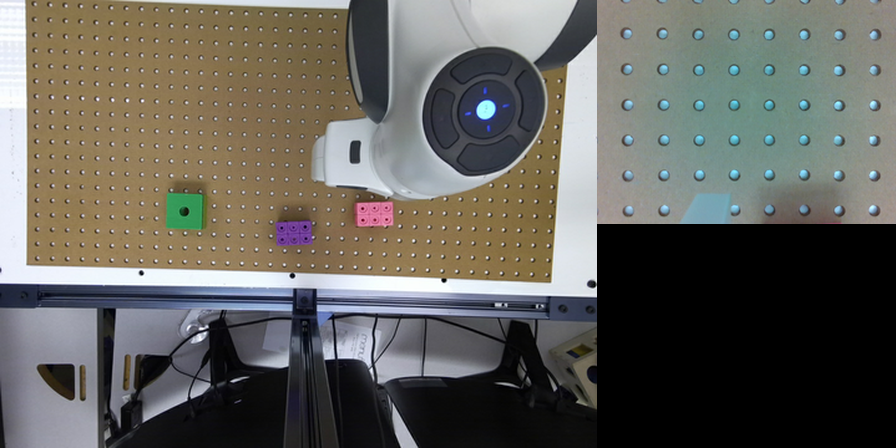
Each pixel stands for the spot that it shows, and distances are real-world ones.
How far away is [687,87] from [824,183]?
12.1 centimetres

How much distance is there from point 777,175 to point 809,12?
119mm

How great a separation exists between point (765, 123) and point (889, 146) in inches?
3.58

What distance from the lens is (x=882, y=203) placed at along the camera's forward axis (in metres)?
0.249

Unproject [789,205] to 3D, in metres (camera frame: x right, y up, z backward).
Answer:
(0.031, -0.068, -0.248)

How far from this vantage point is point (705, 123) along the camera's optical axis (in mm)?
247

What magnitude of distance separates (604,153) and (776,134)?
124mm

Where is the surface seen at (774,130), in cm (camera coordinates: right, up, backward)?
(2.0, -1.3, -24.7)

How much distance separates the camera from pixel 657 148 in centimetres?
24.7

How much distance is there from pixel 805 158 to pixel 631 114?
0.424ft

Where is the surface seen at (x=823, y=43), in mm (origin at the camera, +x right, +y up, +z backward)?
(55, 49, -247)

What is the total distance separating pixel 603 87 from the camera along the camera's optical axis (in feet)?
0.809

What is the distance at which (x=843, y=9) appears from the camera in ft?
0.810

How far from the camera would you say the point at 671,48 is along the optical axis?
246 millimetres

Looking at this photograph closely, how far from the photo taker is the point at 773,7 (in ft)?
0.808

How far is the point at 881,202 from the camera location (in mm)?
249

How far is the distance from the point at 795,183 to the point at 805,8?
0.126 meters

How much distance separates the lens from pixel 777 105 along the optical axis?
0.811ft
